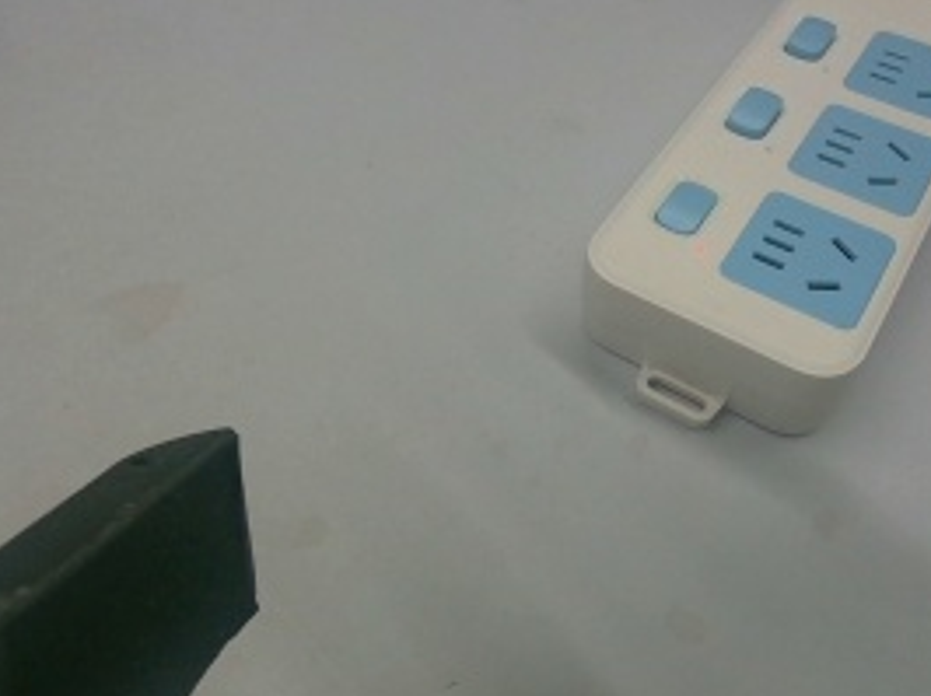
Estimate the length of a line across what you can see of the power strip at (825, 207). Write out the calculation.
True size ≈ 6.9 cm
Edges: (677, 133), (915, 252)
Size in the image = sqrt((915 - 677)^2 + (252 - 133)^2) = 266 px
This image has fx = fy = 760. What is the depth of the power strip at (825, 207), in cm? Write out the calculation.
Distance = focal length * true size / size in the image = 760 * 6.9 / 266 = 19.7 cm
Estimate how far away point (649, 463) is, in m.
0.19
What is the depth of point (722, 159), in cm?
20.2
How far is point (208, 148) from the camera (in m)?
0.25
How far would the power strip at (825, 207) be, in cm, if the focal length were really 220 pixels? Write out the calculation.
Distance = focal length * true size / size in the image = 220 * 6.9 / 266 = 5.7 cm
